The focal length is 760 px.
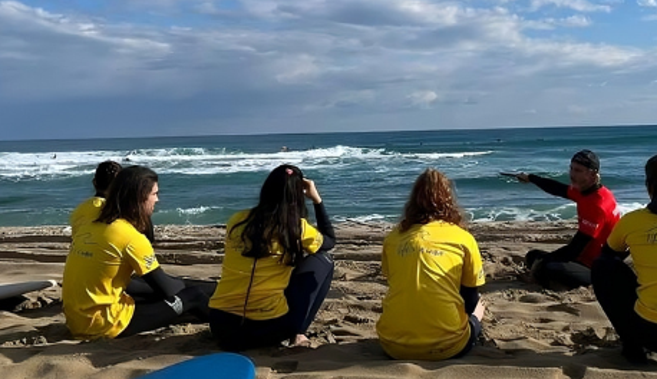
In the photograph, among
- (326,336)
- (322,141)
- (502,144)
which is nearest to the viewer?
(326,336)

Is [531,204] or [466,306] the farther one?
[531,204]

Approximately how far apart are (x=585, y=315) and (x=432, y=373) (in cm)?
164

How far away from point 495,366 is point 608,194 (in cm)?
236

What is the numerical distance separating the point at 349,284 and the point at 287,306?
2.13 metres

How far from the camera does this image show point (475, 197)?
54.6 feet

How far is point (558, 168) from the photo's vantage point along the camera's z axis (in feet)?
87.8

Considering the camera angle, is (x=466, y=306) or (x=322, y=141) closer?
(x=466, y=306)

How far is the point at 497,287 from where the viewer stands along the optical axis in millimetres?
5875

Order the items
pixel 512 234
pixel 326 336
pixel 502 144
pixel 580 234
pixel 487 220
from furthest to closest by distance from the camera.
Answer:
1. pixel 502 144
2. pixel 487 220
3. pixel 512 234
4. pixel 580 234
5. pixel 326 336

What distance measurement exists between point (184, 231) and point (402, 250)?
26.8 ft

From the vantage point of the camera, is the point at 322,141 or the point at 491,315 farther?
the point at 322,141

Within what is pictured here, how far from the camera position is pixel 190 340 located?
4.56 meters

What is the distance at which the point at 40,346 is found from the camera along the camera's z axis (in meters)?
4.59

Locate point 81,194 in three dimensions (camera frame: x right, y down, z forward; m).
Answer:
(-6.01, 0.15, 19.63)

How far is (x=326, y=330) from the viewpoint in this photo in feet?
15.3

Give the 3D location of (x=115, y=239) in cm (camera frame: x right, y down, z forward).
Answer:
(-116, 28, 436)

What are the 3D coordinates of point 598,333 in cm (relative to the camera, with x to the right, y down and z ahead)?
(159, 85, 432)

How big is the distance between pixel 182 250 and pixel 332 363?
17.2 ft

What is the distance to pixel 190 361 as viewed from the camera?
3.85m

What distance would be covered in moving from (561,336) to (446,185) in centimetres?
119

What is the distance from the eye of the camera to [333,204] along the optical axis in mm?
16646

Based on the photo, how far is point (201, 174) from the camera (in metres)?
26.0
